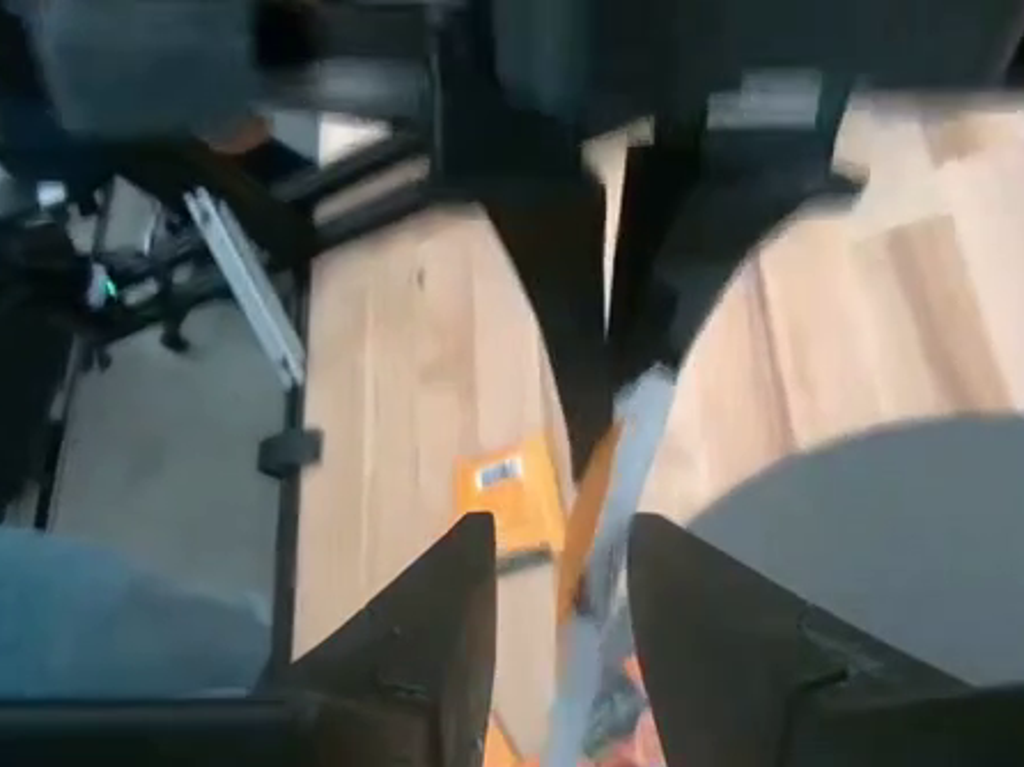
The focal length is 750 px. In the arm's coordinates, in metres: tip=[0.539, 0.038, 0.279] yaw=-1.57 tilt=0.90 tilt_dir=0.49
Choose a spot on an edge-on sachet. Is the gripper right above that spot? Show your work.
Edge-on sachet: pixel (600, 497)
Where the gripper would land: (839, 674)
Error right in the image ≈ -0.010 m
Error up in the image ≈ 0.018 m
Image right, in the arm's axes = (cos(yaw), sin(yaw)) = (cos(-1.57), sin(-1.57)) = (0.001, -1.000)
Image up, in the arm's axes = (-sin(yaw), cos(yaw)) = (1.000, 0.001)
Move = error right × image right + error up × image up = -0.010 × (0.001, -1.000) + 0.018 × (1.000, 0.001) = (0.018, 0.010) m
Target = tip + move = (0.539, 0.038) + (0.018, 0.010) = (0.557, 0.048) m
Distance to move = √(0.018² + 0.010²) = 0.021 m
Lined up (within 0.02 m)? 0.021 ≥ 0.02, so no
